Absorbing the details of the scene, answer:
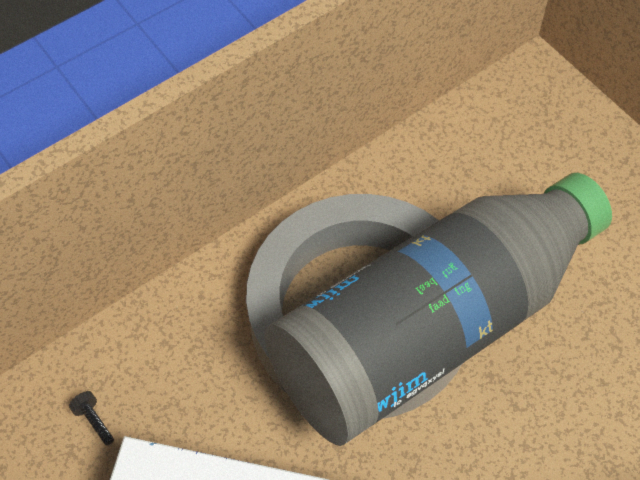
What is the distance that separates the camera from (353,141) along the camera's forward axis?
0.53 m

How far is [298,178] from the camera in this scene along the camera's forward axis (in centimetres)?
52.5

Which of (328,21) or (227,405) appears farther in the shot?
(227,405)

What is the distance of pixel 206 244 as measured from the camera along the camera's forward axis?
1.690 feet

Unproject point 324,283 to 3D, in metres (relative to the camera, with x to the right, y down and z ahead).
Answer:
(0.002, 0.021, 0.504)

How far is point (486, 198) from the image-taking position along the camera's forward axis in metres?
0.44

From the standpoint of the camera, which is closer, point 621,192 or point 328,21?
point 328,21

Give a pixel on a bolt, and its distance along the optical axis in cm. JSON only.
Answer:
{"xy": [86, 408], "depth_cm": 46.5}

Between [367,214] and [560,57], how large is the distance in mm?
160

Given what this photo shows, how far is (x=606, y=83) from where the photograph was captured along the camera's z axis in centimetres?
55.3

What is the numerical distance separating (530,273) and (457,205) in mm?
106

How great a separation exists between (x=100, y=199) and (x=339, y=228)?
121mm

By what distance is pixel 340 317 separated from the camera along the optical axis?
0.40 metres

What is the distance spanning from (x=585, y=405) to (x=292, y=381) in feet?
0.46

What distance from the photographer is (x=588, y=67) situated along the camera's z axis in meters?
0.56

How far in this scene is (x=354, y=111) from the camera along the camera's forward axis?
0.51m

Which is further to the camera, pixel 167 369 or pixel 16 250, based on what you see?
pixel 167 369

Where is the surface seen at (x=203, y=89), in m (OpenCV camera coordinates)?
(-0.047, -0.061, 0.421)
